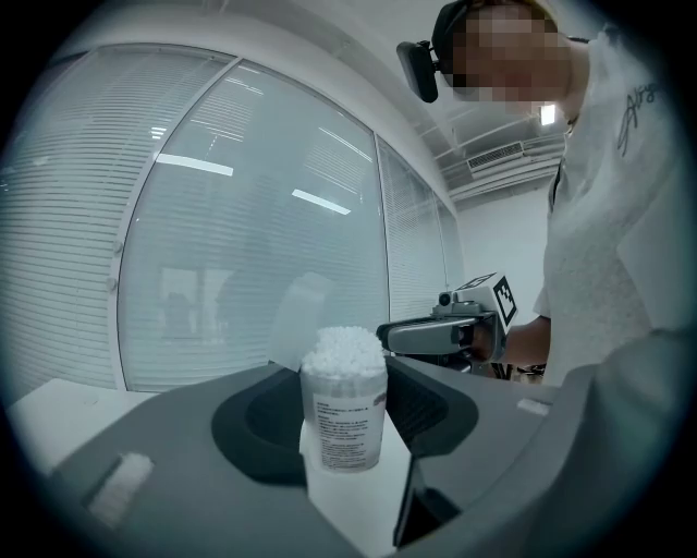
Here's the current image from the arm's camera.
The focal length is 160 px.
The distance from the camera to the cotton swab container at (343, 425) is 6 centimetres.
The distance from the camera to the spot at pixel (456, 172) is 230 centimetres.
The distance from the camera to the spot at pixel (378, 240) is 87 centimetres.
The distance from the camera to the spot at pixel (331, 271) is 66 centimetres.
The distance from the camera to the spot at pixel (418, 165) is 156 centimetres.
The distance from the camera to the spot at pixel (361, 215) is 81 centimetres.
